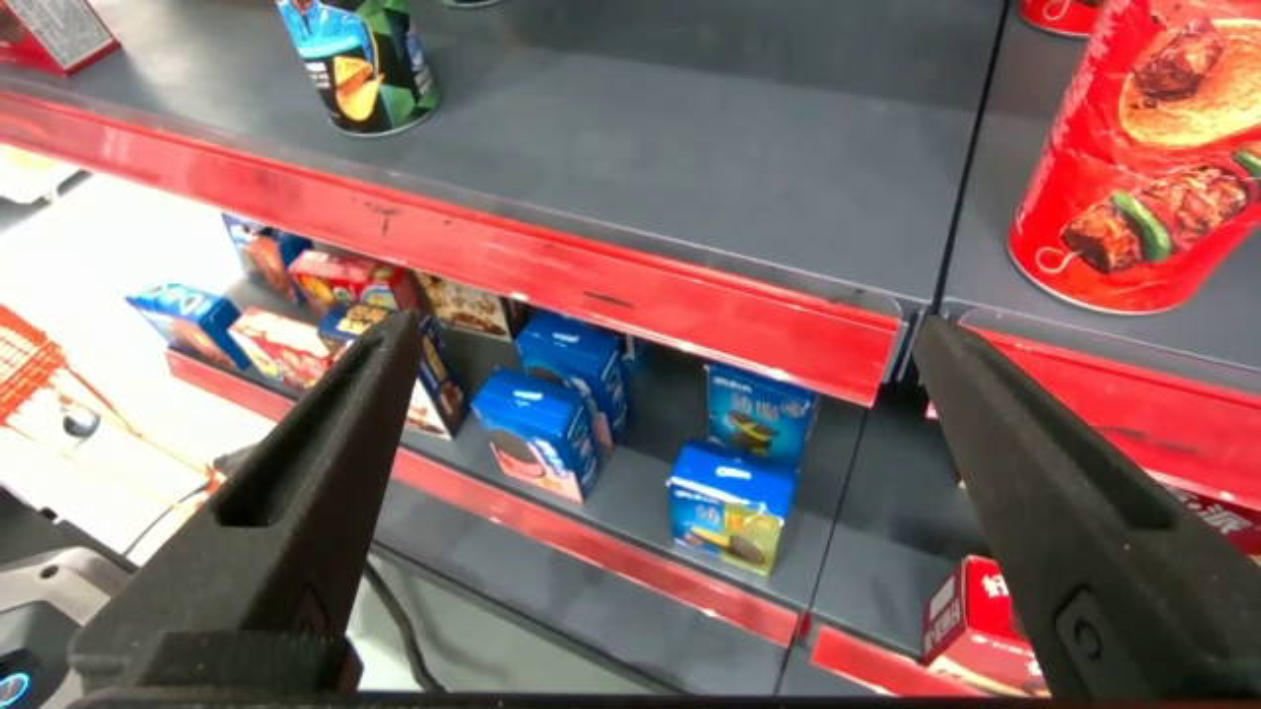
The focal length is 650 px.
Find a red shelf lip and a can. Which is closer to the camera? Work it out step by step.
Red shelf lip: at (724, 601), depth: about 61.9 cm
Can: at (357, 40), depth: about 33.0 cm
Depths: 33.0 < 61.9
Answer: can
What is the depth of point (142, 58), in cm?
46.9
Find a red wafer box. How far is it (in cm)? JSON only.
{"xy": [54, 32], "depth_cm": 44.5}
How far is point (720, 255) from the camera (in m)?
0.28
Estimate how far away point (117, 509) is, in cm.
130.4
